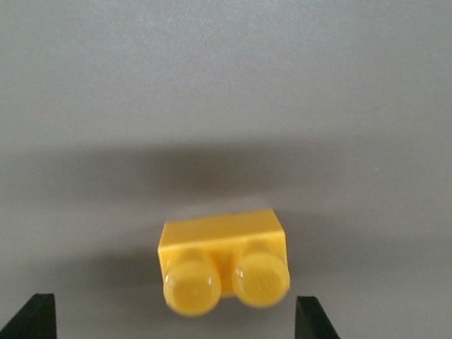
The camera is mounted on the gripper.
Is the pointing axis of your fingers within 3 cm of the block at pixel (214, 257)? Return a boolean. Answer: True
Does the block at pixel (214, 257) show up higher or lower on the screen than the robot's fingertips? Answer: Higher
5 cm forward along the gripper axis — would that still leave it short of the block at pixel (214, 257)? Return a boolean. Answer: False
